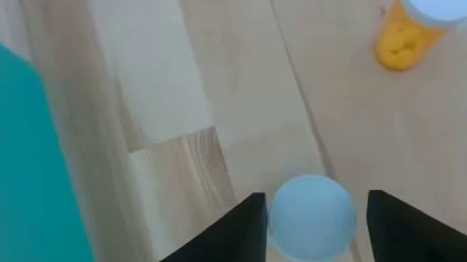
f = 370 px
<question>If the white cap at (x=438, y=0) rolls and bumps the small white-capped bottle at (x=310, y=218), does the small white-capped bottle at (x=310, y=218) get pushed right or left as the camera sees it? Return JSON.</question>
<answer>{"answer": "left"}</answer>
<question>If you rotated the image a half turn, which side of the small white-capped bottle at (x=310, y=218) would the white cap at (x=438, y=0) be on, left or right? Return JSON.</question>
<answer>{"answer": "left"}</answer>
